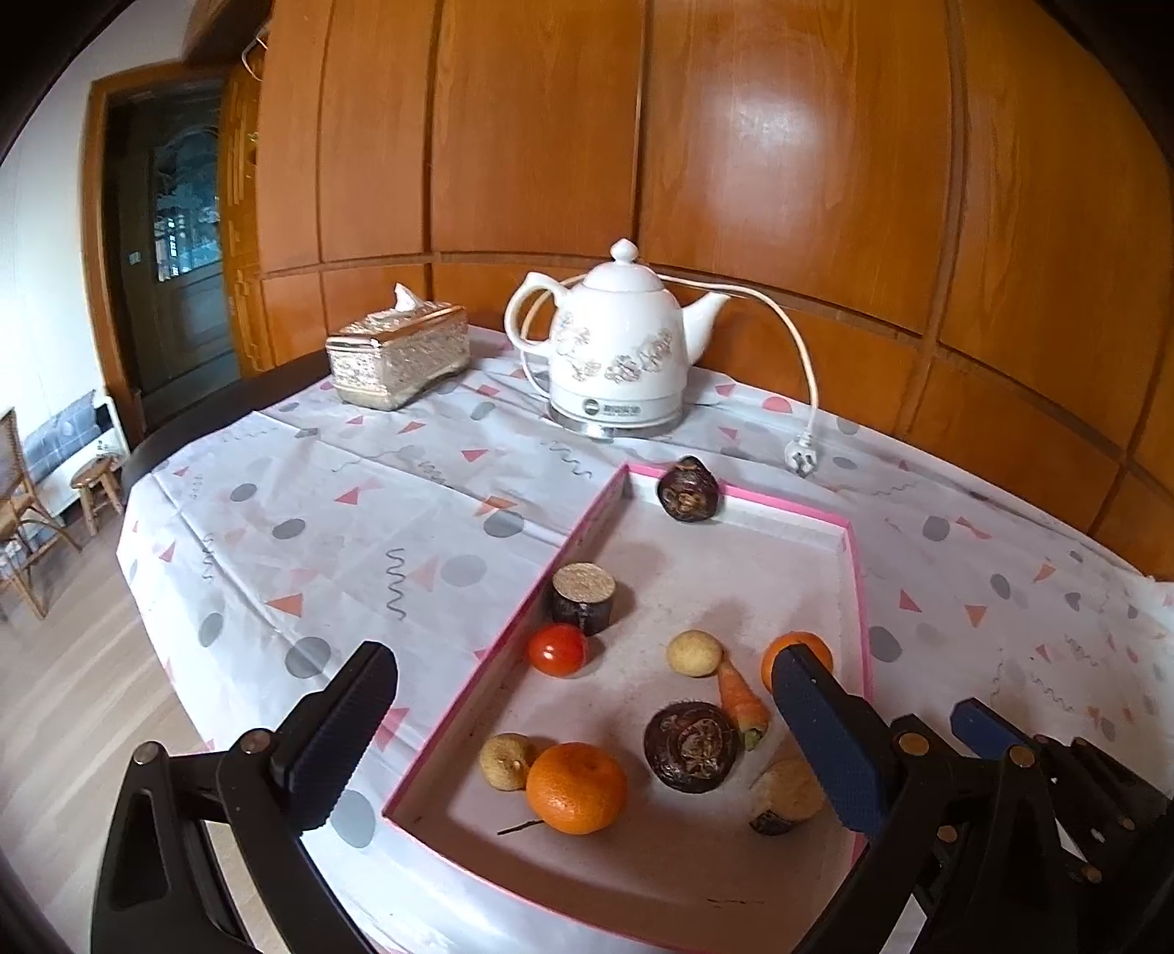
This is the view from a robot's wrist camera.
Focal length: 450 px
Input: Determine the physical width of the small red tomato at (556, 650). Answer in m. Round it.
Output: roughly 0.03 metres
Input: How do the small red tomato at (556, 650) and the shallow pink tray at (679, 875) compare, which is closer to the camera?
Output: the shallow pink tray
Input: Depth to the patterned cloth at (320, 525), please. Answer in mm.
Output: roughly 322 millimetres
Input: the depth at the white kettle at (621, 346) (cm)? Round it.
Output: roughly 40 centimetres
